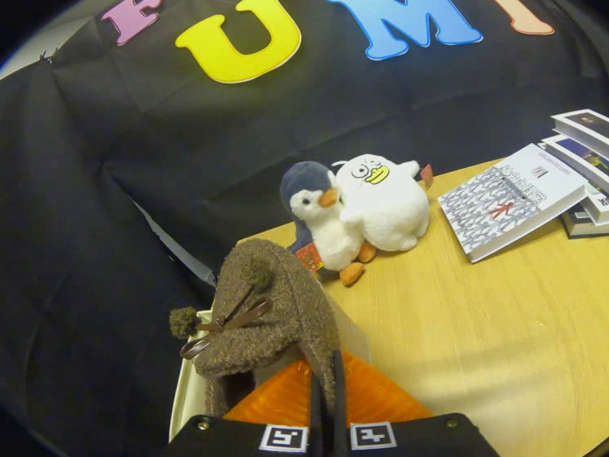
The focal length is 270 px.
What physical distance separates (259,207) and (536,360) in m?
0.814

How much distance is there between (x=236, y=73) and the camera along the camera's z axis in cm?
58.7

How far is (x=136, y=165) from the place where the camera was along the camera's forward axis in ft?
2.424

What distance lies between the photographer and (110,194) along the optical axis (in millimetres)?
713

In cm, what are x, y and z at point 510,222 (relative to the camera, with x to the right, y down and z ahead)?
(30.6, -1.8, 31.7)

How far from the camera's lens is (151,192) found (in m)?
0.806

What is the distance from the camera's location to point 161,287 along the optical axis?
776 millimetres

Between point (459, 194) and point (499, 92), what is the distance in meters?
0.436

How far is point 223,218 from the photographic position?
870mm

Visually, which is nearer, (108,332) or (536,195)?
(536,195)

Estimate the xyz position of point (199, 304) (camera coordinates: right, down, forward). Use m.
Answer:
(-0.384, 0.302, 0.879)

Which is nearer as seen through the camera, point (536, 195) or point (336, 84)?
point (536, 195)

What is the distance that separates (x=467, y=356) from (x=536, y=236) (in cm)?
25.8

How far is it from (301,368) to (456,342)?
0.282m

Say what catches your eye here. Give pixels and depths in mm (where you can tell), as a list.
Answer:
- white plush duck (385, 201): 418 mm
- wooden table (534, 329): 232 mm
- plush penguin (321, 219): 432 mm
- storage box (190, 390)
- brown fuzzy shoe (267, 318)

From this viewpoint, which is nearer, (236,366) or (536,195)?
(236,366)

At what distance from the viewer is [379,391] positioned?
0.301ft

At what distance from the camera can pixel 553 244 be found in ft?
0.958
